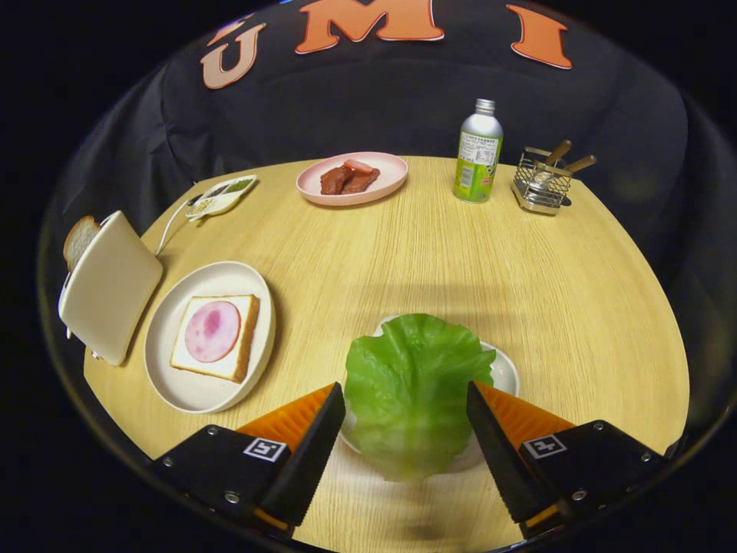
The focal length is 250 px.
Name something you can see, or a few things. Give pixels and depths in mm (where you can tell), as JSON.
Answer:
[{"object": "pink plate", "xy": [384, 185]}, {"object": "round pink ham slice", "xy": [213, 329], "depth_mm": 218}, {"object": "wire basket", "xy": [541, 188]}, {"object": "cream toaster", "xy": [110, 296]}, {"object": "green lettuce leaf", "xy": [411, 384], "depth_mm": 138}, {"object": "white round plate", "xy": [165, 372]}]

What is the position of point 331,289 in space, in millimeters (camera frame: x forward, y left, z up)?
(280, 42, -17)

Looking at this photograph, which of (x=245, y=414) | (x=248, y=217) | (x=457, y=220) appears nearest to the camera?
(x=245, y=414)

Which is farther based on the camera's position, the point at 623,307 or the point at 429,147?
the point at 429,147

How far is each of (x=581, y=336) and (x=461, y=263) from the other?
0.172 m

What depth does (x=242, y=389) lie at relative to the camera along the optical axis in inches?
6.95

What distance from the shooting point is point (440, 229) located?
1.061 feet

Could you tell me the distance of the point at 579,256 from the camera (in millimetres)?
259

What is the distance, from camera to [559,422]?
0.067 m

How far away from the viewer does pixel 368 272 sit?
290 mm

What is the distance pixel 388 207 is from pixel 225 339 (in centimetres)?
29.8

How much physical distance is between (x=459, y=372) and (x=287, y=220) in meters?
0.355

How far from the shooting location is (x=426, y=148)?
1.818 ft

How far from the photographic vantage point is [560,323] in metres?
0.205

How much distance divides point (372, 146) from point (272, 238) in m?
0.424

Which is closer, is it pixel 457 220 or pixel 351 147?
pixel 457 220

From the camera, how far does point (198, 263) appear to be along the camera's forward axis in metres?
0.356

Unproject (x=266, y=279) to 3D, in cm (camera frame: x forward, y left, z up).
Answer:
(30.6, 13.2, -0.4)
